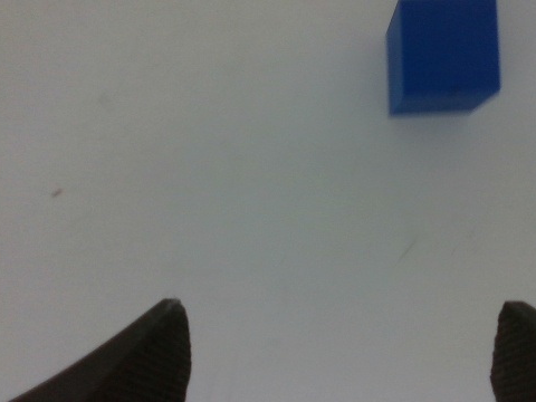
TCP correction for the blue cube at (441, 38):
5.7cm to the right, 5.8cm up
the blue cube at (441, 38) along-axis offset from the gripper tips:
17.2cm
